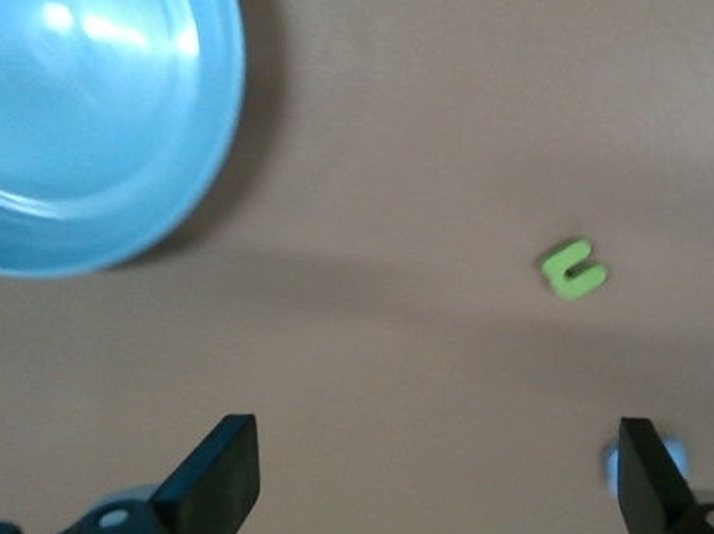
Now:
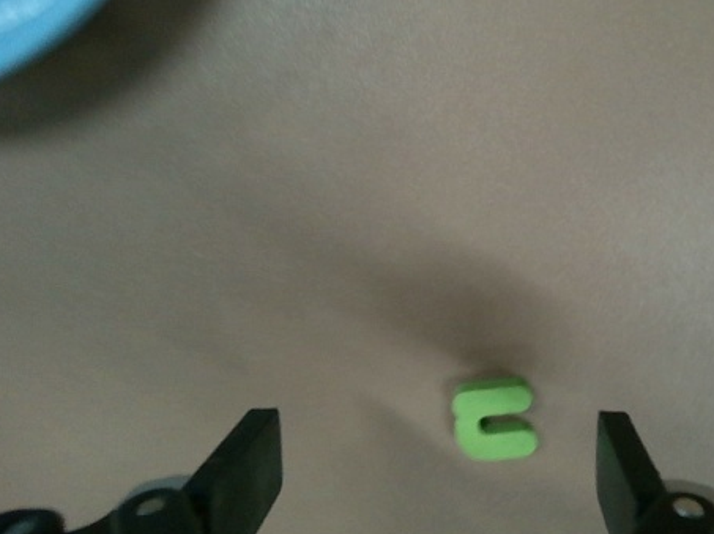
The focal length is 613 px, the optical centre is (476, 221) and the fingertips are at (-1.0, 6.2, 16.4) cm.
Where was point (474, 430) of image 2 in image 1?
[563, 281]
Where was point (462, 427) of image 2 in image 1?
[555, 283]
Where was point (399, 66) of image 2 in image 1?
[417, 81]
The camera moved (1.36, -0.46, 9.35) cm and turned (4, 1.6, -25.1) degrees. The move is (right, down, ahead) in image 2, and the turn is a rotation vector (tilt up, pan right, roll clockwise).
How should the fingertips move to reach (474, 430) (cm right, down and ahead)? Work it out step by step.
Same point in image 1: (563, 281)
Lens distortion: small
Without the rotation = (563, 281) rotated by (-4, -1.6, 25.1) degrees = (504, 351)
Parallax in y = 351 - 430 = -79 px
Pixels from centre = 351 - 221 = 130 px
Depth = (focal length * move down - pixels from centre * move ahead) / parallax = (613 * (-0.46) - 130 * 9.35) / (-79) = (-281.98 - 1215.5) / (-79) = -1497.48 / (-79) = 19.0 cm
Right of the camera = (x - centre x) * depth / focal length = (474 - 476) * 19.0 / 613 = -0.1 cm
Down from the camera = (y - centre y) * depth / focal length = (430 - 221) * 19.0 / 613 = 6.5 cm
Offset = (right, down, depth) - fingertips = (-0.1, 6.5, 19.0) - (-1.0, 6.2, 16.4) = (0.9, 0.3, 2.6) cm
If I closed now, would that point be between the fingertips? no
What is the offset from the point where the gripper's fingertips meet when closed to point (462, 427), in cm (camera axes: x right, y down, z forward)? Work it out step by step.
Same point in image 1: (555, 283)
Lens distortion: small
Without the rotation = (555, 283) rotated by (-4, -1.6, 25.1) degrees = (496, 349)
Parallax in y = 349 - 427 = -78 px
Pixels from centre = 349 - 221 = 128 px
Depth = (focal length * move down - pixels from centre * move ahead) / parallax = (613 * (-0.46) - 128 * 9.35) / (-78) = (-281.98 - 1196.8) / (-78) = -1478.78 / (-78) = 19.0 cm
Right of the camera = (x - centre x) * depth / focal length = (462 - 476) * 19.0 / 613 = -0.4 cm
Down from the camera = (y - centre y) * depth / focal length = (427 - 221) * 19.0 / 613 = 6.4 cm
Offset = (right, down, depth) - fingertips = (-0.4, 6.4, 19.0) - (-1.0, 6.2, 16.4) = (0.6, 0.2, 2.6) cm
If I closed now, would that point be between the fingertips? no
